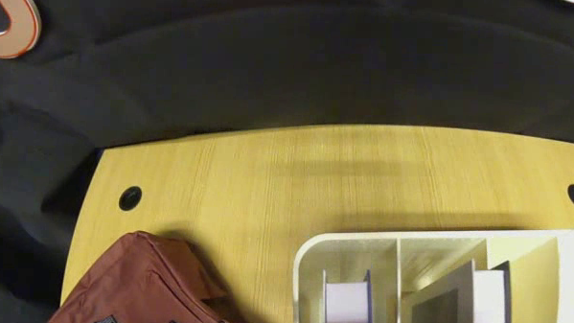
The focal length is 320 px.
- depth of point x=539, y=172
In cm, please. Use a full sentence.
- Measured from the camera, point x=539, y=172 is 42.2cm away.
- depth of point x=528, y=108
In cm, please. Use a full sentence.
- Measured from the camera, point x=528, y=108 is 38.9cm away.
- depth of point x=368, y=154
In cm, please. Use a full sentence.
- Measured from the camera, point x=368, y=154 is 49.4cm away.
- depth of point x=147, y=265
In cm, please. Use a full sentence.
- Measured from the camera, point x=147, y=265 is 36.4cm away.
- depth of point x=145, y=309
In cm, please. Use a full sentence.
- Measured from the camera, point x=145, y=309 is 34.2cm away.
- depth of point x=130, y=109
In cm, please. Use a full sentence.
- Measured from the camera, point x=130, y=109 is 48.3cm away.
